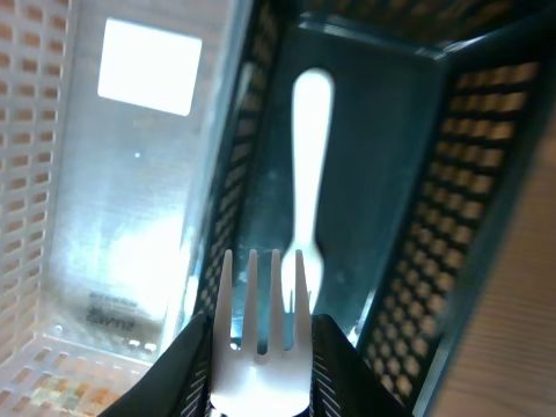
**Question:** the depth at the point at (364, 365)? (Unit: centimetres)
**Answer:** From where the picture was taken, the point at (364, 365) is about 7.1 cm away.

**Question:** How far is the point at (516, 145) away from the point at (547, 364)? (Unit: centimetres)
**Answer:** The 3D distance between the point at (516, 145) and the point at (547, 364) comes to 20.2 cm.

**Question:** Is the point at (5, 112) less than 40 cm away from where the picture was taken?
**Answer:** yes

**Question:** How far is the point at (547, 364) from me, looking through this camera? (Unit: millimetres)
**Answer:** The point at (547, 364) appears at a camera distance of 273 mm.

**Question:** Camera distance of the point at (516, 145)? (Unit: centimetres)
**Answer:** The point at (516, 145) appears at a camera distance of 15.6 cm.

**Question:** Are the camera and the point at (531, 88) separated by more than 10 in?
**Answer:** no

